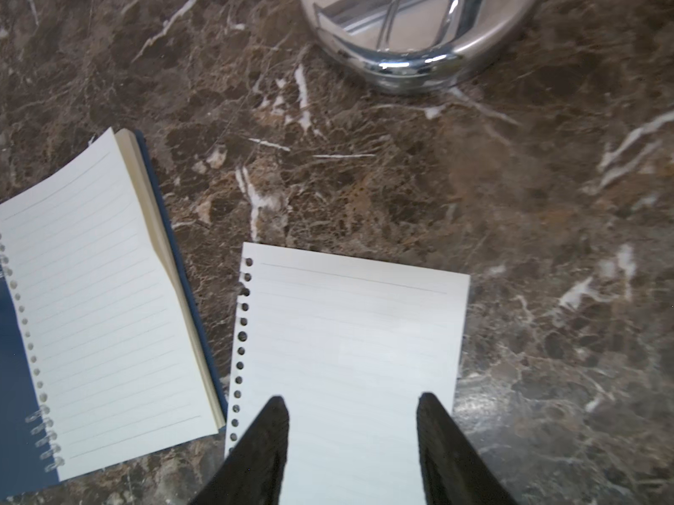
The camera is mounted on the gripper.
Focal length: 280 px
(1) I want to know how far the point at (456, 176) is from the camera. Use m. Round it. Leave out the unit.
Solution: 0.16
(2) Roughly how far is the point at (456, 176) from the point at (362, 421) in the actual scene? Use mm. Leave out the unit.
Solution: 150
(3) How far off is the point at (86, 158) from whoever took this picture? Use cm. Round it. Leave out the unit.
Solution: 22
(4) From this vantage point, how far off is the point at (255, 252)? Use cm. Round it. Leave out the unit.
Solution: 19
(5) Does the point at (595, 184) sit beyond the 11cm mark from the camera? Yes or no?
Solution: Yes
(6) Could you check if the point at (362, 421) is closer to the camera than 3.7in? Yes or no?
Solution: No
